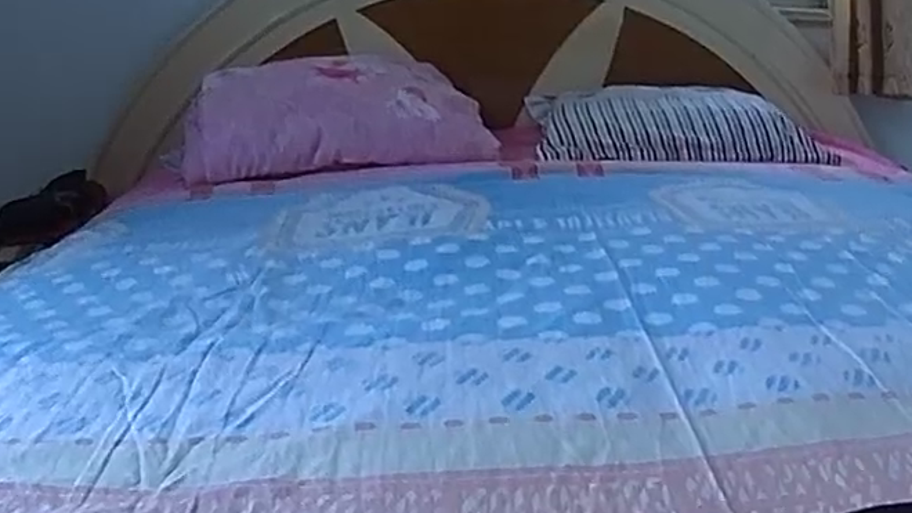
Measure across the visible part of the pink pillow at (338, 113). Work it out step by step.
True size ≈ 57.6 cm
Edge pixels: (185, 126), (475, 103)
Size in pixels = √((475 - 185)² + (126 - 103)²) = 291 px
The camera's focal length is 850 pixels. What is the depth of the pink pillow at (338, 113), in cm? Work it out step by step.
Depth = focal length × true size / size in pixels = 850 × 57.6 / 291 = 168.2 cm
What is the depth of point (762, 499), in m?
0.50
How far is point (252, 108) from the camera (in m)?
1.58
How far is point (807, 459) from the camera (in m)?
0.54
